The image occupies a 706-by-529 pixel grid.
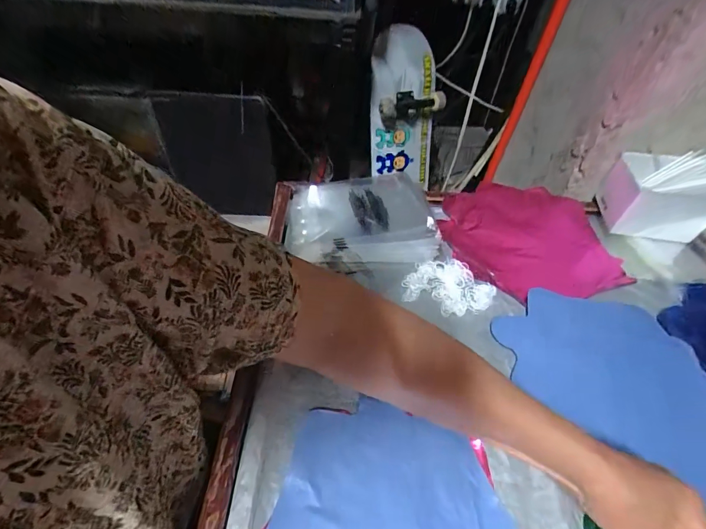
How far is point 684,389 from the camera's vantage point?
1.381 feet

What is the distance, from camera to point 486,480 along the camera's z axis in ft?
1.139

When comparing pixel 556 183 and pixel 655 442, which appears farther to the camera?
pixel 556 183

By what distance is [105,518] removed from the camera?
0.225 m

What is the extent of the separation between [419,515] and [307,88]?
932 mm

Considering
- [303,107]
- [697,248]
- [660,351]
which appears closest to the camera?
[660,351]

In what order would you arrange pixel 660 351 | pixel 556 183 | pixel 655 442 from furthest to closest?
pixel 556 183 > pixel 660 351 > pixel 655 442

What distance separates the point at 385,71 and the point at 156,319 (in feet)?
3.231

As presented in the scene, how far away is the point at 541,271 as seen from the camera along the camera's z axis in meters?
0.544

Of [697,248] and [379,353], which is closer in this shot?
[379,353]

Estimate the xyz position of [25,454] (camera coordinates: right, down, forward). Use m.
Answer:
(-0.156, 0.090, 0.178)

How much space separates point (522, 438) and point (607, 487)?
6.4 centimetres

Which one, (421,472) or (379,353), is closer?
(379,353)

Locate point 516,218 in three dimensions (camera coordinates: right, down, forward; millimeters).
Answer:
(247, -70, 562)

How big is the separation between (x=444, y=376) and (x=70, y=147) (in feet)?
0.900

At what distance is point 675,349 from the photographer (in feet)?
1.460

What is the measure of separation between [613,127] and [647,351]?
32.3cm

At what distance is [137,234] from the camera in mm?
195

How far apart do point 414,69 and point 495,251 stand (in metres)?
0.681

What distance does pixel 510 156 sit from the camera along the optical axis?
87.0 centimetres

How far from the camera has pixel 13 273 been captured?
0.160 m

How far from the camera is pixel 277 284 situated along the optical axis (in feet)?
0.829

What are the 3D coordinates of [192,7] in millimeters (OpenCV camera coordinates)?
(-334, -532, 774)
